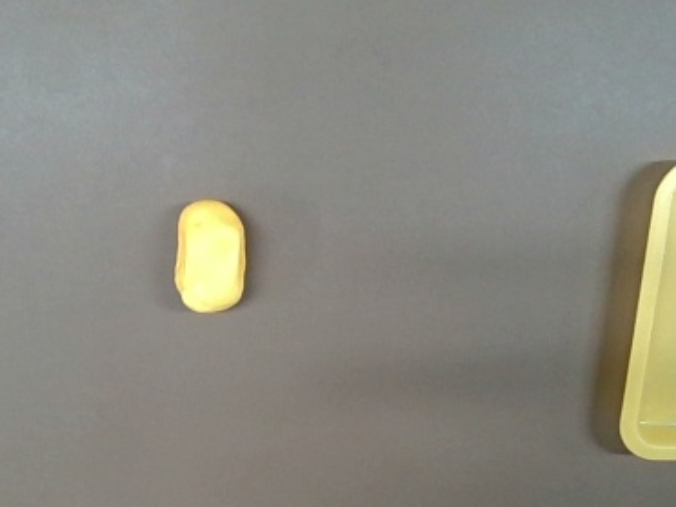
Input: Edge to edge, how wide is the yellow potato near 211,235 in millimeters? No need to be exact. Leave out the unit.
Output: 53
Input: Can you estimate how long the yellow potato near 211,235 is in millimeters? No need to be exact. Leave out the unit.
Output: 88
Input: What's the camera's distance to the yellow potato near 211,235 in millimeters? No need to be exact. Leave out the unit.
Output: 551
